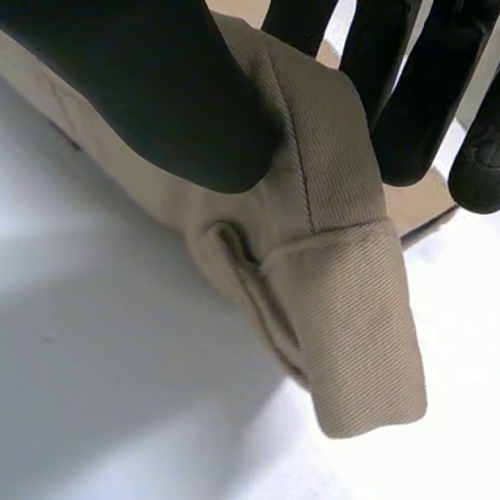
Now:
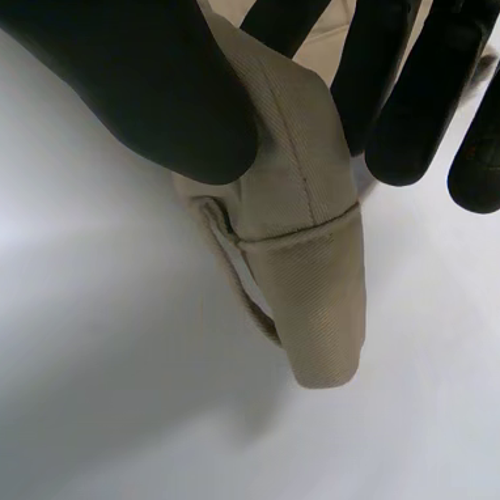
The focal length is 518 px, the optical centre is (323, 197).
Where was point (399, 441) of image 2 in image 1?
out of view
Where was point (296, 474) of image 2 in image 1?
out of view
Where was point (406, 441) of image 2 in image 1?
out of view
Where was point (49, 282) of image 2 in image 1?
out of view
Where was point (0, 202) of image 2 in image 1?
out of view
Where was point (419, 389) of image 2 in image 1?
out of view
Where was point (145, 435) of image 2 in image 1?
out of view
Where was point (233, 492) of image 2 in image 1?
out of view
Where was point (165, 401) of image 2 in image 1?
out of view
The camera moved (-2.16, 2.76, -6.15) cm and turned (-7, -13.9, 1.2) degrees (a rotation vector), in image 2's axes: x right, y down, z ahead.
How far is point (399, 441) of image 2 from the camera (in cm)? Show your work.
In image 1: out of view, so can't triangulate
Depth ~ 22.1 cm
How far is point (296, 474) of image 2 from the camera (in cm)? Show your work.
In image 1: out of view, so can't triangulate
Depth ~ 19.4 cm
